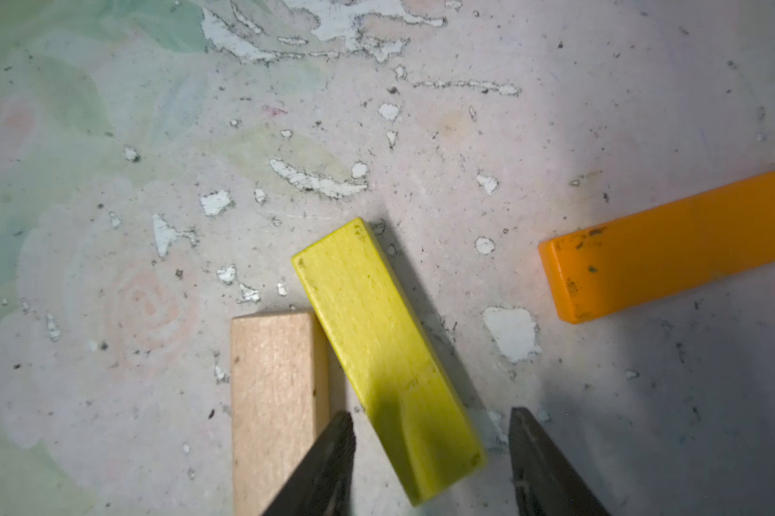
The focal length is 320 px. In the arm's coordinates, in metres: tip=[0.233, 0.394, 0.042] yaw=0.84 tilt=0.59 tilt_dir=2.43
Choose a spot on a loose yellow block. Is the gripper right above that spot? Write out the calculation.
Loose yellow block: at (387, 356)
Spot straight below the gripper: (425, 408)
Offset right in the picture ≈ -0.013 m
Offset up in the picture ≈ 0.015 m
Picture right, in the arm's axes = (cos(yaw), sin(yaw)) = (cos(0.84), sin(0.84)) = (0.667, 0.745)
Picture up, in the arm's axes = (-sin(yaw), cos(yaw)) = (-0.745, 0.667)
Move = offset right × picture right + offset up × picture up = -0.013 × (0.667, 0.745) + 0.015 × (-0.745, 0.667) = (-0.020, 0.000) m
Goal = tip + move = (0.233, 0.394) + (-0.020, 0.000) = (0.213, 0.394) m
Distance to move = √((-0.020)² + 0.000²) = 0.02000 m
Lined up (within 0.02 m)? 0.02000 ≥ 0.02, so no
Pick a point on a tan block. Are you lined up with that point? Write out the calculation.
Tan block: at (272, 400)
Spot straight below the gripper: (425, 408)
Offset right in the picture ≈ -0.054 m
Offset up in the picture ≈ 0.000 m
Picture right, in the arm's axes = (cos(yaw), sin(yaw)) = (cos(0.84), sin(0.84)) = (0.667, 0.745)
Picture up, in the arm's axes = (-sin(yaw), cos(yaw)) = (-0.745, 0.667)
Move = offset right × picture right + offset up × picture up = -0.054 × (0.667, 0.745) + 0.000 × (-0.745, 0.667) = (-0.036, -0.040) m
Goal = tip + move = (0.233, 0.394) + (-0.036, -0.040) = (0.197, 0.354) m
Distance to move = √((-0.036)² + (-0.040)²) = 0.054 m
Lined up (within 0.02 m)? 0.054 ≥ 0.02, so no
